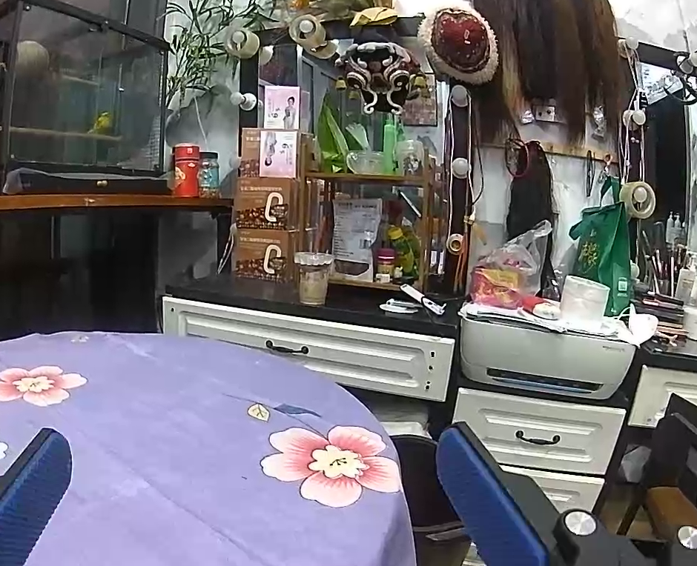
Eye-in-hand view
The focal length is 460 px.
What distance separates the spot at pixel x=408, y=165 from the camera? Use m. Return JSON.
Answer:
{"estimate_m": 1.13}
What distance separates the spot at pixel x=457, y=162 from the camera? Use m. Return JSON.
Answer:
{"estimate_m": 1.22}
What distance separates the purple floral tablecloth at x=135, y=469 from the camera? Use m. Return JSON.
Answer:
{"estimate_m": 0.39}
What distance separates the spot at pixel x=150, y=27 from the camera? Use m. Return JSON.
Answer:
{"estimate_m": 1.47}
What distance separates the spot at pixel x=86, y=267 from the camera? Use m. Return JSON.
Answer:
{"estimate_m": 1.67}
